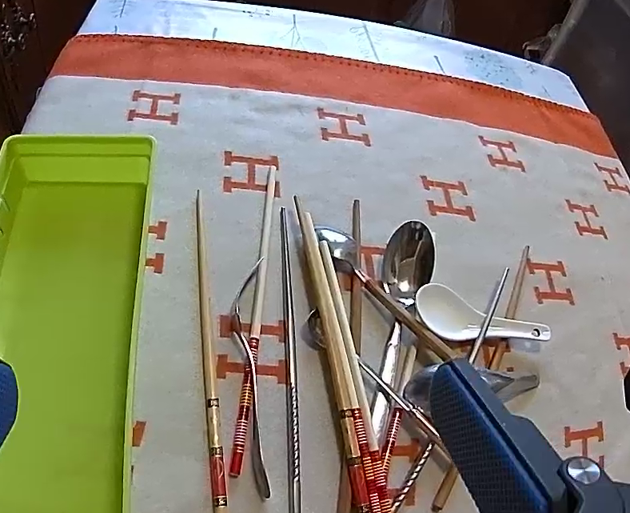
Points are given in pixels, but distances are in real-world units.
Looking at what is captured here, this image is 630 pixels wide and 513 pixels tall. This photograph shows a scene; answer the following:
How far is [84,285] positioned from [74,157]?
101 mm

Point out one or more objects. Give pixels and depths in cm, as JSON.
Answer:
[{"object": "green tray", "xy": [61, 322], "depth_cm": 29.1}]

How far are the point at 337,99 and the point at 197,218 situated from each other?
203 mm

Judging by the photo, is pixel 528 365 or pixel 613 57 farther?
pixel 613 57

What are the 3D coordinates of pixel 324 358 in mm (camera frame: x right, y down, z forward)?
(7, 68, 326)

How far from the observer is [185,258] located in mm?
342

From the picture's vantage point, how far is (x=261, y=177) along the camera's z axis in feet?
1.30

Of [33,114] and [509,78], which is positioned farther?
[509,78]

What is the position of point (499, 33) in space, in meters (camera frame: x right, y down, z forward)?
(0.480, -0.531, 1.071)

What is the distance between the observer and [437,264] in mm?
390

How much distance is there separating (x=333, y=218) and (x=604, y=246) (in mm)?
299

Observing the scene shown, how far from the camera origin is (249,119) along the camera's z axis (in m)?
0.43

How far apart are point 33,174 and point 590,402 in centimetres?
49.0

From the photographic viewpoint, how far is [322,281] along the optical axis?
34.2 cm

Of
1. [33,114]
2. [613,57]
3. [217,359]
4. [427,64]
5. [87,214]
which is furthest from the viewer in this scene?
[613,57]

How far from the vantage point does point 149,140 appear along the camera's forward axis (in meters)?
0.33

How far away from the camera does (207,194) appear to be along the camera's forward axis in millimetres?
377

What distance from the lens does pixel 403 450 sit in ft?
0.99
